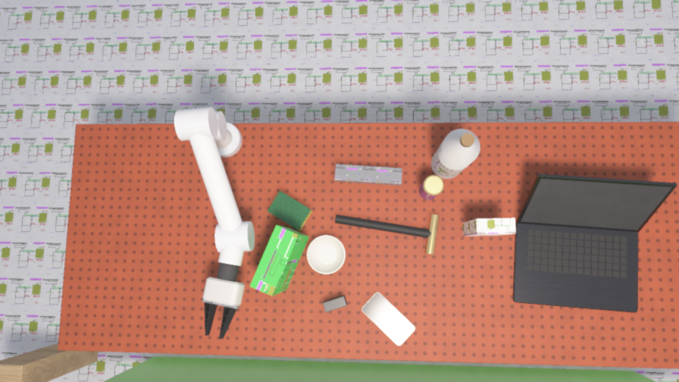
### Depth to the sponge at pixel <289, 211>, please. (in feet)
It's roughly 4.5 feet from the lens.

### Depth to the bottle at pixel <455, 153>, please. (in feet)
It's roughly 3.7 feet from the lens.

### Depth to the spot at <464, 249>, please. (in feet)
It's roughly 4.4 feet from the lens.

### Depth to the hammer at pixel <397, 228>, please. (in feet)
It's roughly 4.4 feet from the lens.

